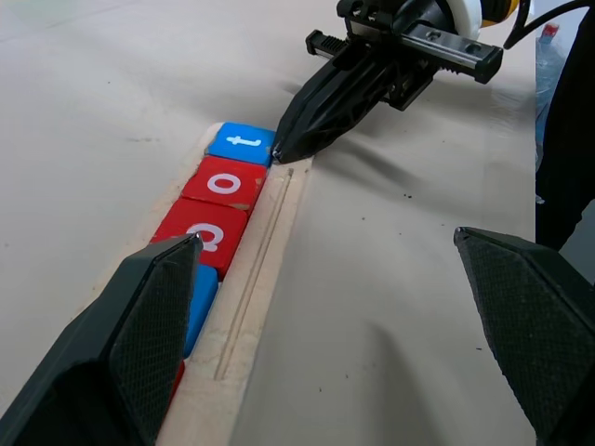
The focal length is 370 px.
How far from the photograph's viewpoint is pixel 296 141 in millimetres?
178

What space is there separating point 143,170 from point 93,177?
0.076 ft

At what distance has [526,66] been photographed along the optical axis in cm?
34.0

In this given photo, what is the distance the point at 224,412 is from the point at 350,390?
0.038 meters

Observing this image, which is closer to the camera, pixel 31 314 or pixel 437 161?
pixel 31 314

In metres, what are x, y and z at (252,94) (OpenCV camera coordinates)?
(-0.031, -0.089, 0.245)

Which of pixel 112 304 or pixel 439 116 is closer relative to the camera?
pixel 112 304

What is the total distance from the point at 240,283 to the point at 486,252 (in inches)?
3.23

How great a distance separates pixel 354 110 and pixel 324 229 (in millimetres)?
67

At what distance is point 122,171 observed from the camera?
179 millimetres

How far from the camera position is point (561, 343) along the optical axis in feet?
0.205

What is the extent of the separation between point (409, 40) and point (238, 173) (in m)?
0.098

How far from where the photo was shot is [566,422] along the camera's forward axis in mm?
61

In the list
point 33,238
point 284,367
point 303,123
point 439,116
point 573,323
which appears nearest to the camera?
point 573,323

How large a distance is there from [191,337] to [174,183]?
84mm

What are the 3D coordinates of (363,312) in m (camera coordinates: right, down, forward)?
(0.024, 0.032, 0.133)

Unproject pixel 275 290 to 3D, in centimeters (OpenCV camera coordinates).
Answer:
(-0.8, 2.4, 13.5)

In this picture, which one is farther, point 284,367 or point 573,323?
point 284,367

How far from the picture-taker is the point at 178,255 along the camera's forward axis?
86mm

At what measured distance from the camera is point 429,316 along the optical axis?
13.3 centimetres

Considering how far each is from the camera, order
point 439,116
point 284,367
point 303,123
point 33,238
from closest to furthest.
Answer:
point 284,367 < point 33,238 < point 303,123 < point 439,116

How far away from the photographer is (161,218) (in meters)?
0.154

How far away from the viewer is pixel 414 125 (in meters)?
0.231
